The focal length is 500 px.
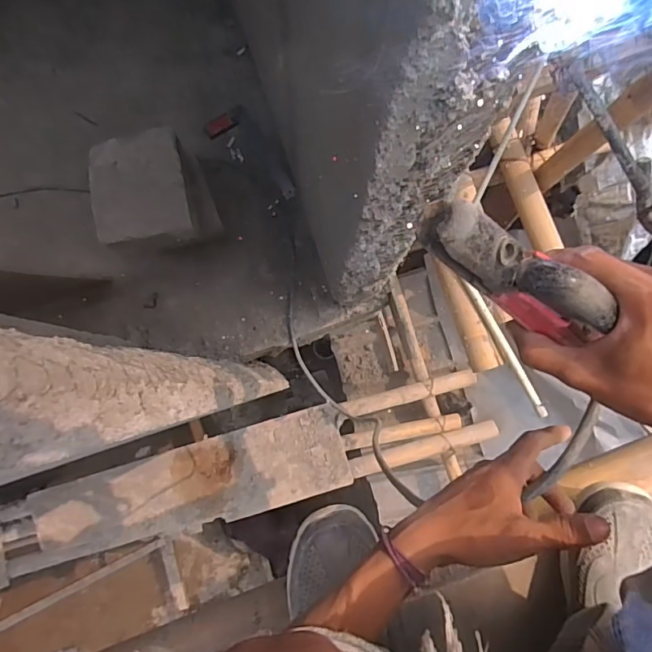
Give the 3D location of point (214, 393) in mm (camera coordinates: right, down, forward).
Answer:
(-120, 72, 535)

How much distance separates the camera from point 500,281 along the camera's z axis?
0.873ft

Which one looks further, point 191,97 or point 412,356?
point 412,356

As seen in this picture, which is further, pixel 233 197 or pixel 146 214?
pixel 233 197

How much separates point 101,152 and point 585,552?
1.089 meters

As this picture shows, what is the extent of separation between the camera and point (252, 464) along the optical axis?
2.487m

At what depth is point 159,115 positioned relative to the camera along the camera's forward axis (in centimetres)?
144.2

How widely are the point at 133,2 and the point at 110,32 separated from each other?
4.23 inches

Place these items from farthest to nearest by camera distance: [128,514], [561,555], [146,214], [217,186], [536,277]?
1. [128,514]
2. [217,186]
3. [146,214]
4. [561,555]
5. [536,277]

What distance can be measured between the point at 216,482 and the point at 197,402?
218.8 cm

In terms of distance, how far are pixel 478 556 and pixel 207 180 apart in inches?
46.69

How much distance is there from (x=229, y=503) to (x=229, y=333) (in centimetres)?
141.1

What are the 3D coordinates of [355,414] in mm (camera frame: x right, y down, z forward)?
(151, 449, 2530)

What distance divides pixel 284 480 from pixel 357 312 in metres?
1.438

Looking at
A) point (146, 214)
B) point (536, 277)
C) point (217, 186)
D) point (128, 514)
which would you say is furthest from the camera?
point (128, 514)

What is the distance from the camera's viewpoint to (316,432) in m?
2.478

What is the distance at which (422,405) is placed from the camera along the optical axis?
8.544ft

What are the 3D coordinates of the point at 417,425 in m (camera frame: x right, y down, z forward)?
(0.457, 0.497, 2.482)

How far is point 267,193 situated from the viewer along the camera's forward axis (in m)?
1.367

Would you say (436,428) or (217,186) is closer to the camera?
(217,186)

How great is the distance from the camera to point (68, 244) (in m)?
1.345

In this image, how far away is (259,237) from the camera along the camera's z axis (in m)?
1.373

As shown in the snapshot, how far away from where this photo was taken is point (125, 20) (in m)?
1.404
